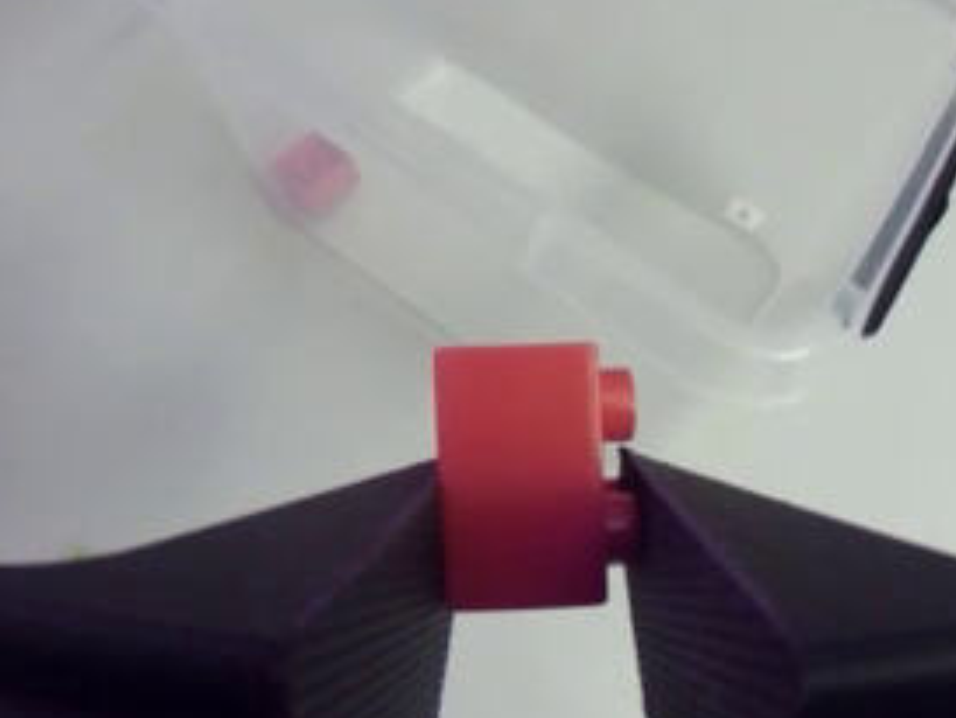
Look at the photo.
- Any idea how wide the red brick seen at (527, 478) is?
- 0.8 in
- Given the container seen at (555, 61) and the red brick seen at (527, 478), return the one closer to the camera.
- the red brick
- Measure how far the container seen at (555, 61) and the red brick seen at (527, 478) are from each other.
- 12.9 in
